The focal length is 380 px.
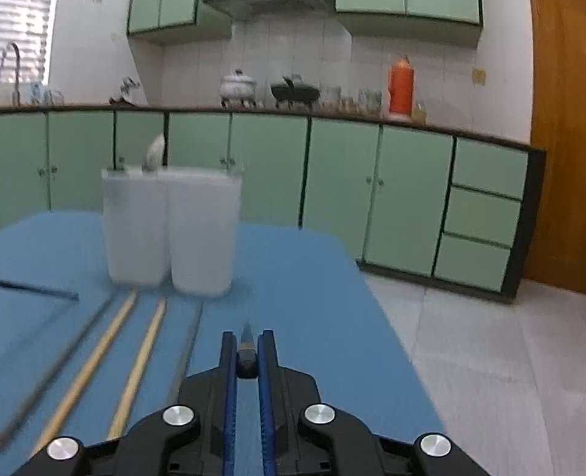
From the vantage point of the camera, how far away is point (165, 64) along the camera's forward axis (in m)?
2.746

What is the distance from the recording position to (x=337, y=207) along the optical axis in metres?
1.929

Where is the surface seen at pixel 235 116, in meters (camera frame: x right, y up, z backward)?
(-0.314, 0.686, -2.027)

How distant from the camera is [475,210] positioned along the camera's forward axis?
165.9 cm

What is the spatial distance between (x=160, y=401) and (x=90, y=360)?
2.89 inches

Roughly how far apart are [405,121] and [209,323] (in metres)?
1.625

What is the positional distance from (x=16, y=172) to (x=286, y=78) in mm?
1495

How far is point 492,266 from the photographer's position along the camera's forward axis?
168.1cm

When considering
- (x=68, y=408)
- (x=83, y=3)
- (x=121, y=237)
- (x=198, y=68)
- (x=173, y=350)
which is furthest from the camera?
(x=198, y=68)

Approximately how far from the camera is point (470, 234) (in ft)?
5.559

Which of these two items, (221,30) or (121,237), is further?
(221,30)

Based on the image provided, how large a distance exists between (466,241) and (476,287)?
0.240m

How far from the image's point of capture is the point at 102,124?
5.652 feet

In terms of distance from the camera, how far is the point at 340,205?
1.923 metres

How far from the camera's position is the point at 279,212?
2066mm

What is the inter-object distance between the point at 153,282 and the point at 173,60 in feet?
9.473

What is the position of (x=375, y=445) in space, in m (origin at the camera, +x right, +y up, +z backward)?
(0.017, -0.039, -0.062)

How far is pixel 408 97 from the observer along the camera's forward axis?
5.682ft

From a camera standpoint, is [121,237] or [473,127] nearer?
[121,237]

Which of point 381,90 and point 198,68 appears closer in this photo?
point 381,90

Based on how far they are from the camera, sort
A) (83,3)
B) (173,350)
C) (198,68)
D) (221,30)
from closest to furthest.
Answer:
(173,350) → (83,3) → (221,30) → (198,68)

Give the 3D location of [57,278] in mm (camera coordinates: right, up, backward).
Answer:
(-269, -46, -367)

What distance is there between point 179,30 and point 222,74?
0.476 metres
